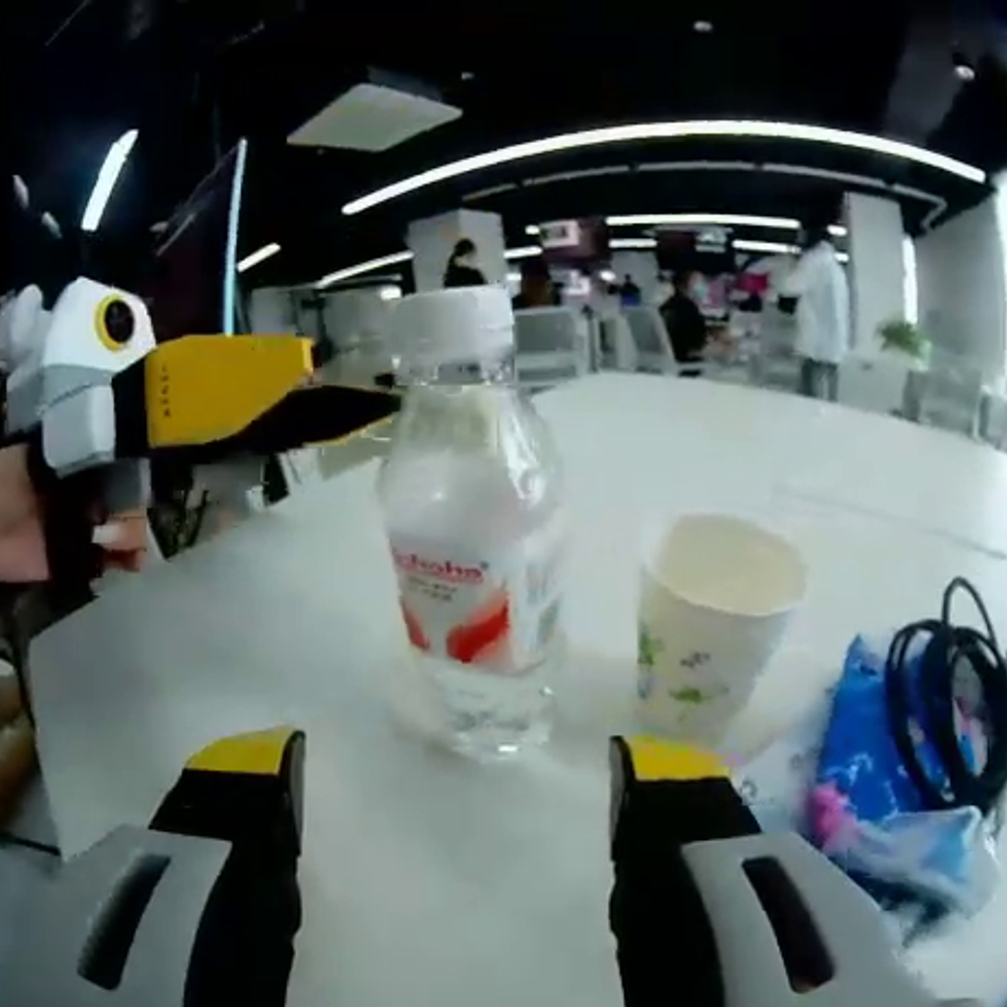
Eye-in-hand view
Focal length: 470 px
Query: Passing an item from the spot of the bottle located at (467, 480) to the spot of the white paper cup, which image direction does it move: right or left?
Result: right
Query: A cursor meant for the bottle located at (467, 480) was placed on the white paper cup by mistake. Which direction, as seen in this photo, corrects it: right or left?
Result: left
